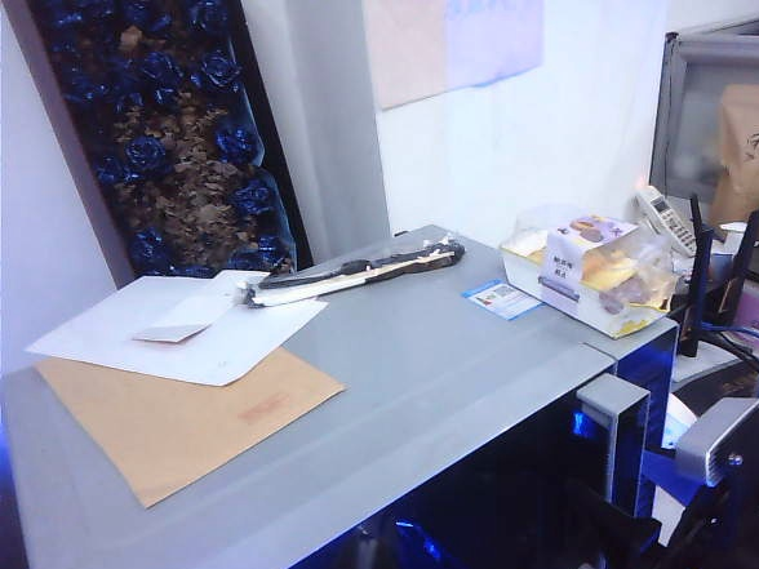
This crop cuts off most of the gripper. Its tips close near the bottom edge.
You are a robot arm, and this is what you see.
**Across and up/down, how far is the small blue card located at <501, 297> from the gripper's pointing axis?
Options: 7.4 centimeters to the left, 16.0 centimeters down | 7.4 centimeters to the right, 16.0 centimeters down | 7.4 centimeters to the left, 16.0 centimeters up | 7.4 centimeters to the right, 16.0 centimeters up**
7.4 centimeters to the right, 16.0 centimeters down

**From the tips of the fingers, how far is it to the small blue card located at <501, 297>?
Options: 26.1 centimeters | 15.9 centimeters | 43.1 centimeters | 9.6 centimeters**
43.1 centimeters

